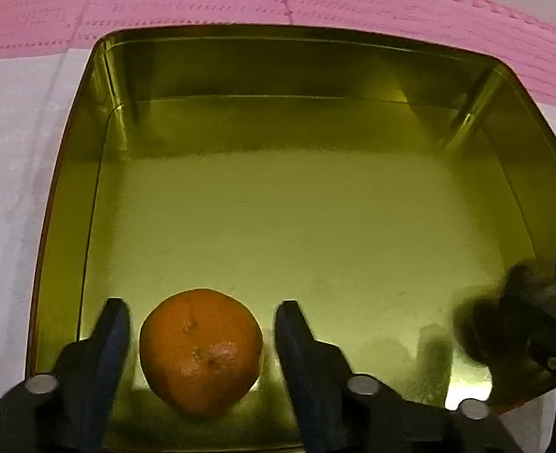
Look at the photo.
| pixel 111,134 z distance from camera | 0.181 m. |
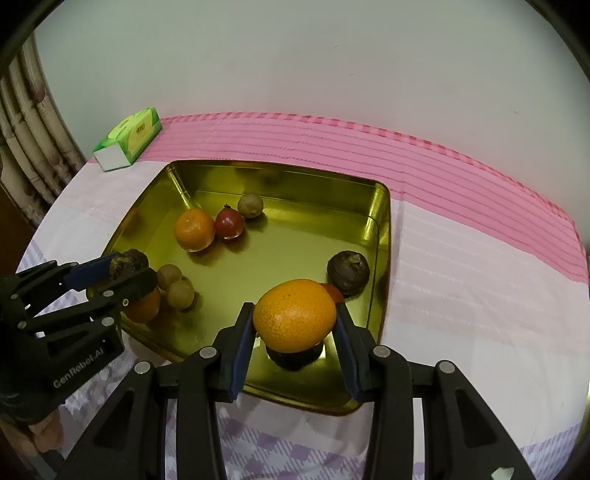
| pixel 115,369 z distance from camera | 0.145 m. |
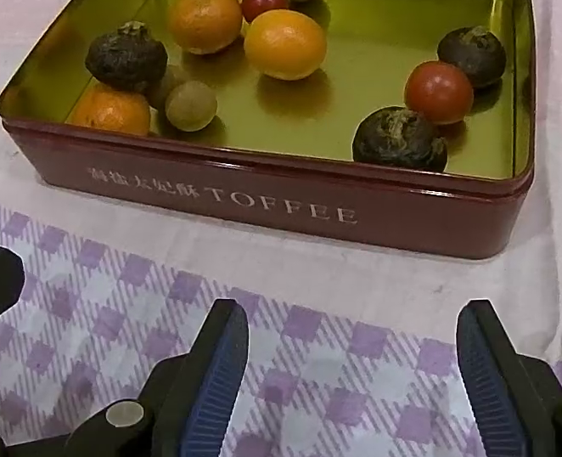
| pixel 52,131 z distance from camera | 0.206 m. |
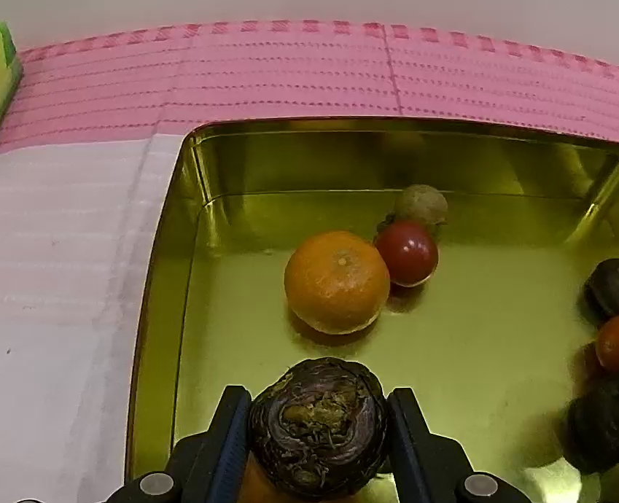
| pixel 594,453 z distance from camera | 0.144 m. |
